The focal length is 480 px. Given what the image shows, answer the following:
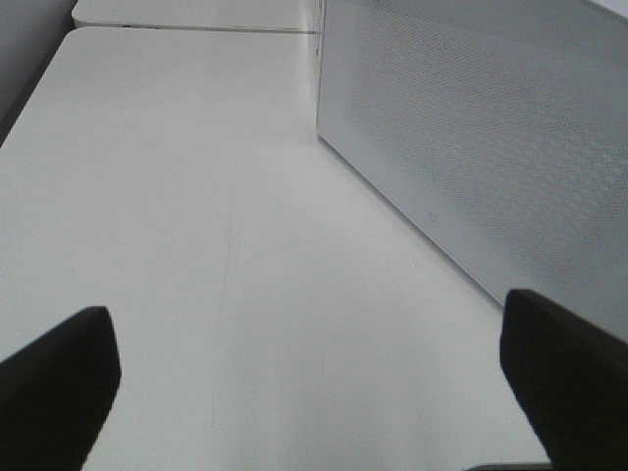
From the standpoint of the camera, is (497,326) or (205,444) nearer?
(205,444)

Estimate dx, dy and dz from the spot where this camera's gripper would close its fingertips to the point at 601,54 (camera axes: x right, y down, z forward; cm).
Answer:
(15.7, -11.8, 14.3)

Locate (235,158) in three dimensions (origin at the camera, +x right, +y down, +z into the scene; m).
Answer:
(-0.083, -0.060, 0.526)

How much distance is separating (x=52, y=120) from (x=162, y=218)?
0.210 metres

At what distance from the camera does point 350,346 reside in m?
0.385

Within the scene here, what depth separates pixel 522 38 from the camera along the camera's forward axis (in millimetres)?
299

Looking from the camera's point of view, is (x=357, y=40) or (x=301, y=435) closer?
(x=301, y=435)

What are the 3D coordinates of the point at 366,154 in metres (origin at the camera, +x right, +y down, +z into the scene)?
(0.055, -0.060, 0.488)

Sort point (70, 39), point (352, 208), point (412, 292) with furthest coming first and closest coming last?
point (70, 39)
point (352, 208)
point (412, 292)

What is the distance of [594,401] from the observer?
88 millimetres

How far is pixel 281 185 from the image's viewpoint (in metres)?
0.501

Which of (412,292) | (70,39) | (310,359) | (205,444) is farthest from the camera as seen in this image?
(70,39)

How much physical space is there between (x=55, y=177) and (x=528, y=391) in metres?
0.503

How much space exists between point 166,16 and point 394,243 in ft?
1.689

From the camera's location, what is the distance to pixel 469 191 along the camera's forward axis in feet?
1.277

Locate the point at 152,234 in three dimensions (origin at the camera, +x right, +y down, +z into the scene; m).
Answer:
(-0.149, 0.019, 0.454)

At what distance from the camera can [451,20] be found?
33.6cm

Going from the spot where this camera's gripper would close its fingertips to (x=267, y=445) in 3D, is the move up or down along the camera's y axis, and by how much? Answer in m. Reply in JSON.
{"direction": "down", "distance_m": 0.127}

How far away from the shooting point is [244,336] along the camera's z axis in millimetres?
388

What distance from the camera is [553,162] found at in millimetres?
316

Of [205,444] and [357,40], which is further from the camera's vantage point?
[357,40]

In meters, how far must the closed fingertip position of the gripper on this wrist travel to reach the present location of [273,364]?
0.268

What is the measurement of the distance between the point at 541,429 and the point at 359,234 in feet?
1.173

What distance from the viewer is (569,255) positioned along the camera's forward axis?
0.334m

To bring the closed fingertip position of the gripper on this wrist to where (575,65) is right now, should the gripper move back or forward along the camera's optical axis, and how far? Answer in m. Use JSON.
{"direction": "forward", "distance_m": 0.158}

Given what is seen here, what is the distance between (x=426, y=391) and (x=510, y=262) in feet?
0.391

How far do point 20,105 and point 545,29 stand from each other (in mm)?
619
